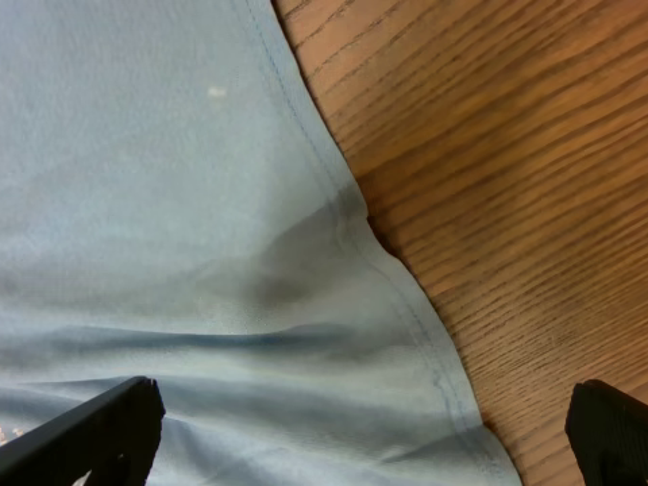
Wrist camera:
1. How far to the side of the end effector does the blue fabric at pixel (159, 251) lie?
From here, 3.8 inches to the left.
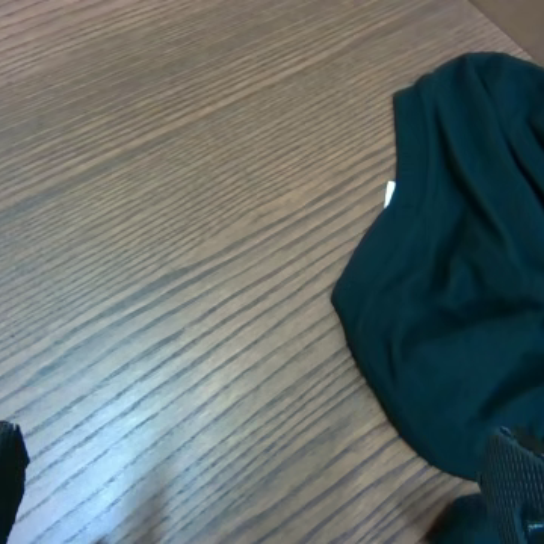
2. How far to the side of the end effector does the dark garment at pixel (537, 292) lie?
From here, 6.3 inches to the right.
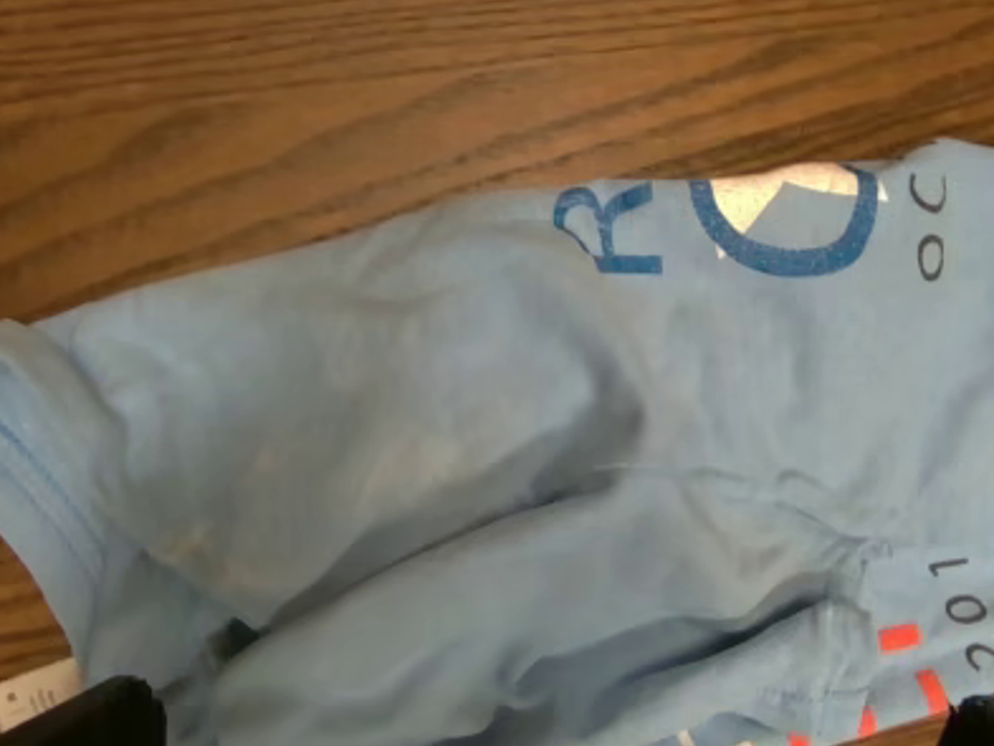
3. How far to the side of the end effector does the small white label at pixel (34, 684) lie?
From here, 5.6 inches to the left.
